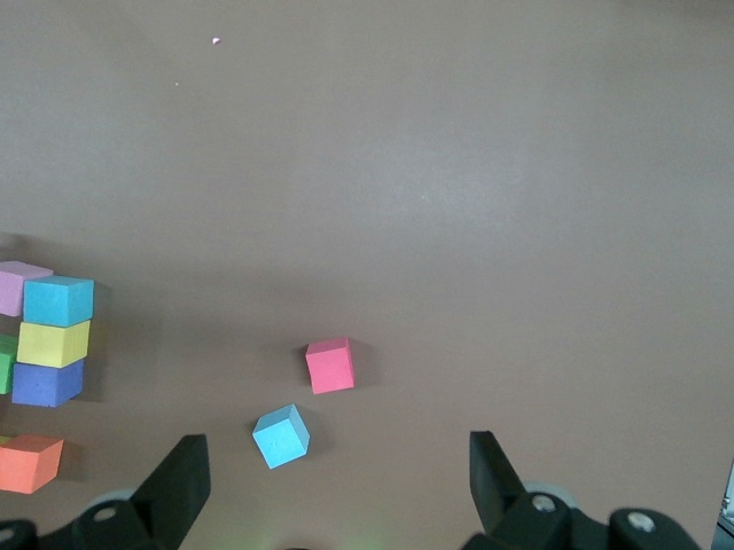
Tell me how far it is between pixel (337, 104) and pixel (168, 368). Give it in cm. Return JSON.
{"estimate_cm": 47.4}

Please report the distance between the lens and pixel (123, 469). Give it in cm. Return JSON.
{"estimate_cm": 70.2}

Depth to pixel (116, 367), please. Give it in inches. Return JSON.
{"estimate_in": 26.8}

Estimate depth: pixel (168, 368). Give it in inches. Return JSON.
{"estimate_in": 26.9}

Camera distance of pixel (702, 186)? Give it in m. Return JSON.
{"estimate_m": 0.659}

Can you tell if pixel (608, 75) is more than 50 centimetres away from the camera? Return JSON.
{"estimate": true}

